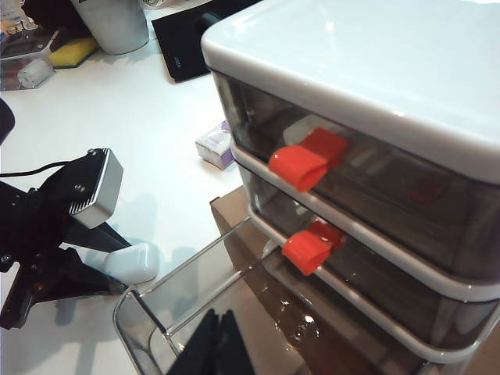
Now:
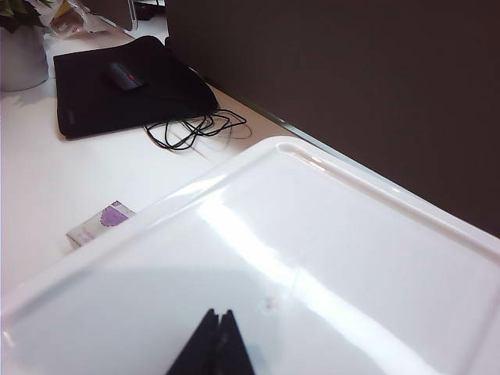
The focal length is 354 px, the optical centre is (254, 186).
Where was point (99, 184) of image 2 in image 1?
[211, 111]
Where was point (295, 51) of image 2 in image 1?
out of view
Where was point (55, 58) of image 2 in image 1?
[152, 21]
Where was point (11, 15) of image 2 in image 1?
out of view
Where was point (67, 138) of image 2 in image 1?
[176, 81]
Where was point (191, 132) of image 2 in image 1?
hidden
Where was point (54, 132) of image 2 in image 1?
[165, 79]
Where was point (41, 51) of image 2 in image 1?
[141, 14]
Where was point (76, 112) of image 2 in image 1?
[181, 58]
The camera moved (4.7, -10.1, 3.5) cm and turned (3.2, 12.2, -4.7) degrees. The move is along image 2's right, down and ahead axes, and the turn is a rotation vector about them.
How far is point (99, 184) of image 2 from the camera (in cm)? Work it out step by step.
Same point in image 1: (211, 111)
Lens distortion: small
Corrected for the turn = (211, 111) rotated by (-3.2, -12.2, 4.7) degrees = (138, 122)
Disparity in y = 122 − 184 = -62 px
Pixels from centre = 122 − 186 = -64 px
Depth = (focal length × move down − pixels from centre × move ahead) / disparity = (354 × (-10.1) − (-64) × 3.5) / (-62) = (-3575.4 − (-224)) / (-62) = -3351.4 / (-62) = 54.1 cm
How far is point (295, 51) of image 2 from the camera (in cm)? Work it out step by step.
Same point in image 1: out of view, so can't triangulate
Depth ≈ 55.5 cm
